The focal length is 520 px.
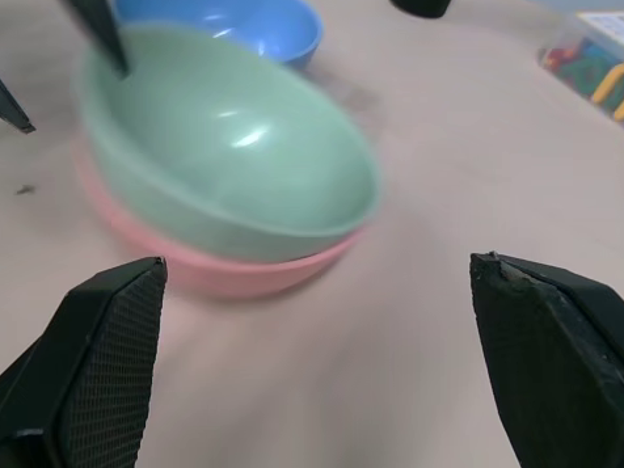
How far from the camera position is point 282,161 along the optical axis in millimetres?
278

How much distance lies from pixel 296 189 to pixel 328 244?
7.0 cm

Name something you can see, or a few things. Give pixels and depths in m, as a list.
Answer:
- pink bowl (213,262): 0.192 m

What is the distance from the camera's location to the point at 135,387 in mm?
81

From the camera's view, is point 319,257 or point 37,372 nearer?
point 37,372

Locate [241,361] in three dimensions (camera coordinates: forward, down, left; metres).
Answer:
(0.227, 0.056, 0.031)

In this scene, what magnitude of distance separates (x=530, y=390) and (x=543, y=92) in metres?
0.48

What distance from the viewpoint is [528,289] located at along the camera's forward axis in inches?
3.19

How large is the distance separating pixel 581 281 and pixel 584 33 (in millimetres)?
485

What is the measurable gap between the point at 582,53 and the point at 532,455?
499mm

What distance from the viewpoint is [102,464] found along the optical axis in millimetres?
67

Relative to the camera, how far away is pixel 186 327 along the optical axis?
0.23 meters

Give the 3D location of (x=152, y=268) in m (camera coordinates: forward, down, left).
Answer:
(0.095, 0.006, 0.030)

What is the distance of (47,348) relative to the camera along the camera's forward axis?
65 mm

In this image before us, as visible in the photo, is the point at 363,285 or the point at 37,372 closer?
the point at 37,372

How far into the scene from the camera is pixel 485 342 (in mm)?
99

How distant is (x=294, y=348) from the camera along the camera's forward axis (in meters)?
0.24

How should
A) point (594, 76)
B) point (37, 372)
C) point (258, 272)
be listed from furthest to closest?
point (594, 76) > point (258, 272) > point (37, 372)
